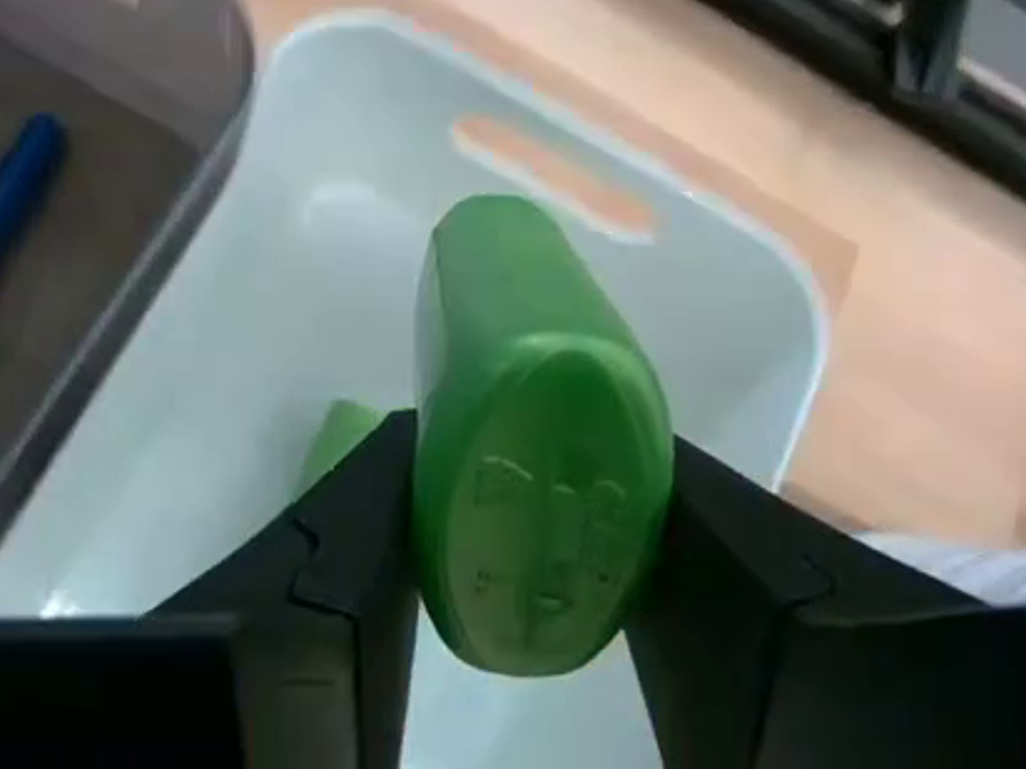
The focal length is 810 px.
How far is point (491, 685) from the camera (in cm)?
22.4
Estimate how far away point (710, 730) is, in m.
0.079
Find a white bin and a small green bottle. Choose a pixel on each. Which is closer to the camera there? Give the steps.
White bin: at (272, 334), depth ≈ 23.3 cm
Small green bottle: at (544, 456), depth ≈ 7.5 cm
Comparison: 7.5 < 23.3
Closer to the camera: small green bottle
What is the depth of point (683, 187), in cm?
18.0
